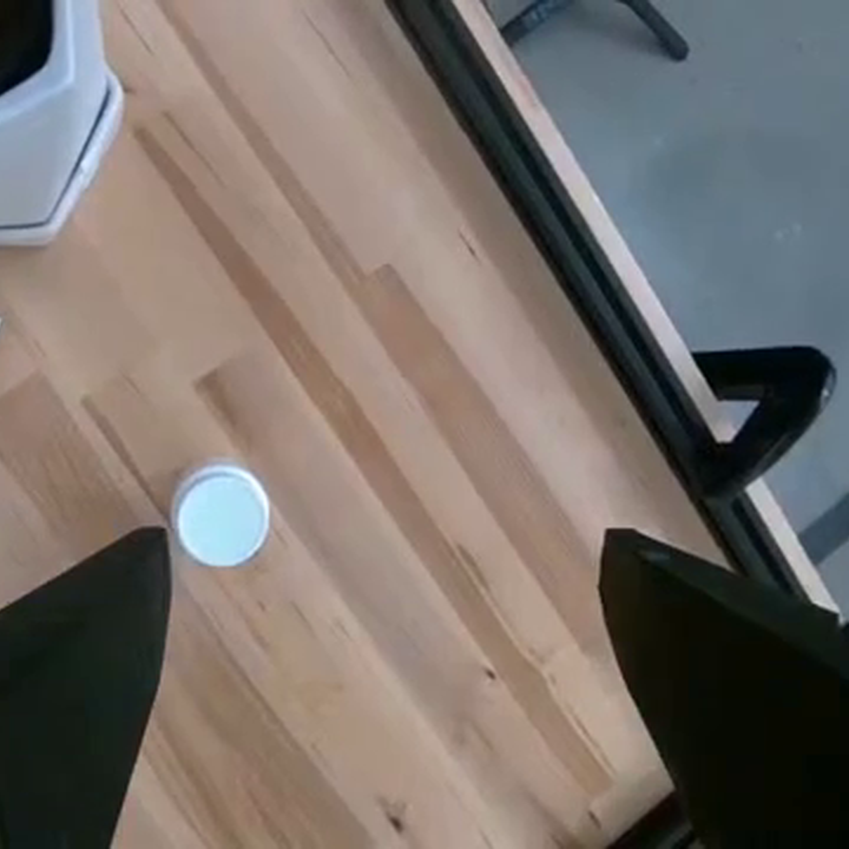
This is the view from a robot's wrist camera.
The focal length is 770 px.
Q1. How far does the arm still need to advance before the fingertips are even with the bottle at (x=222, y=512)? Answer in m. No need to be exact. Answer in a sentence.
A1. Projected onto the approach axis, the distance from the fingertips to the bottle at (x=222, y=512) comes to 0.17 m.

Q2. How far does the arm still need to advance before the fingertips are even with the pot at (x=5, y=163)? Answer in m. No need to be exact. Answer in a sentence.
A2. Projected onto the approach axis, the distance from the fingertips to the pot at (x=5, y=163) comes to 0.17 m.

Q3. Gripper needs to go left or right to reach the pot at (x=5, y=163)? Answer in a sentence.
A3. To reach the pot at (x=5, y=163), the hand has to go left.

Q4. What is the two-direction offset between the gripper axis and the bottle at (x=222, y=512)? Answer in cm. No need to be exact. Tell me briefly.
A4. Move 5 cm left and 8 cm down.

